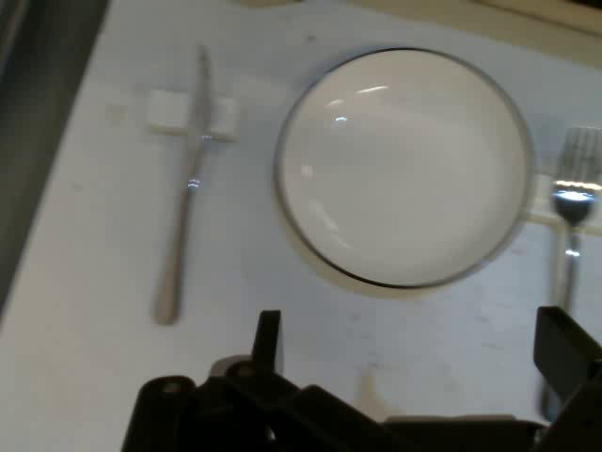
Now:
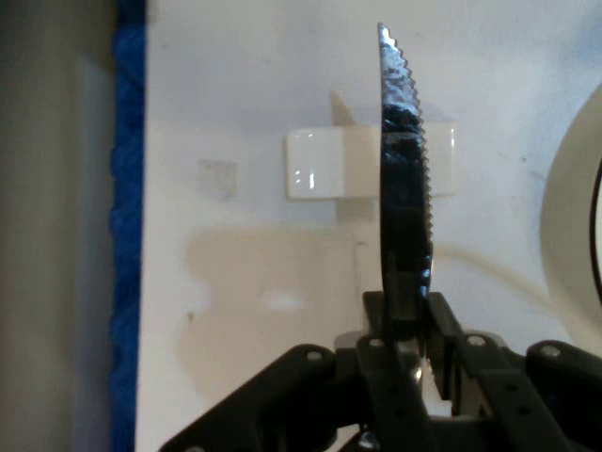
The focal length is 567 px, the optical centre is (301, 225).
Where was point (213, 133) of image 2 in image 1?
[124, 87]
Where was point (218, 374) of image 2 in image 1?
[89, 221]
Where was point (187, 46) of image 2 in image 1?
[124, 42]
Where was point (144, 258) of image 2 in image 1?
[66, 148]
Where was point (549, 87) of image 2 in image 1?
[299, 94]
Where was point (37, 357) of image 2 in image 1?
out of view
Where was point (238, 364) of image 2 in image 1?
[102, 217]
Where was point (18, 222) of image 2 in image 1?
out of view
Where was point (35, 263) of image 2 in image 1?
out of view
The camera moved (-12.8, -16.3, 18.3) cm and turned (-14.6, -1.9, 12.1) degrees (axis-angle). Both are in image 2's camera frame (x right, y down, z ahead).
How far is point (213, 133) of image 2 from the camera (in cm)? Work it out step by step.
Same point in image 1: (124, 87)
Lens distortion: small
Corrected for the turn = (124, 87) rotated by (14.6, 1.9, -12.1) degrees = (86, -32)
Disparity in y = -32 - 133 = -165 px
Pixels from centre = -32 - 225 = -257 px
Depth = (focal length · move down - pixels from centre · move ahead) / disparity = (567 · (-16.3) - (-257) · 18.3) / (-165) = (-9242.1 - (-4703.1)) / (-165) = -4539 / (-165) = 27.5 cm
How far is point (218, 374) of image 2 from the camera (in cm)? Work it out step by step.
Same point in image 1: (89, 221)
Lens distortion: small
Corrected for the turn = (89, 221) rotated by (14.6, 1.9, -12.1) degrees = (94, 119)
Disparity in y = 119 - 374 = -255 px
Pixels from centre = 119 - 225 = -106 px
Depth = (focal length · move down - pixels from centre · move ahead) / disparity = (567 · (-16.3) - (-106) · 18.3) / (-255) = (-9242.1 - (-1939.8)) / (-255) = -7302.3 / (-255) = 28.6 cm
